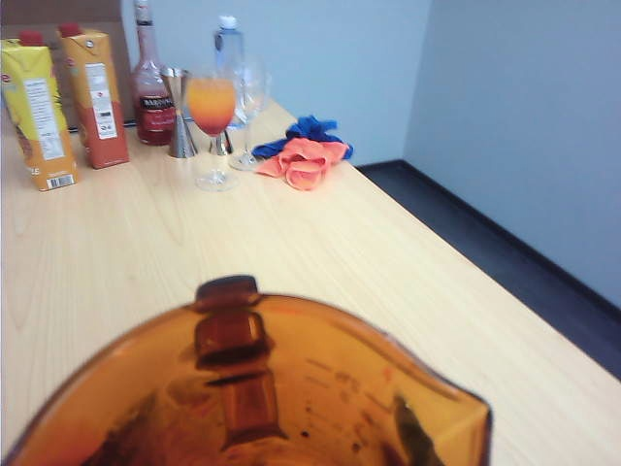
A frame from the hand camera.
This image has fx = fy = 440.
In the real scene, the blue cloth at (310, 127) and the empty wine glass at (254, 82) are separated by 0.150 m, point to point.
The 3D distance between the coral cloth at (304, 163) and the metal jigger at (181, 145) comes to 0.255 m.
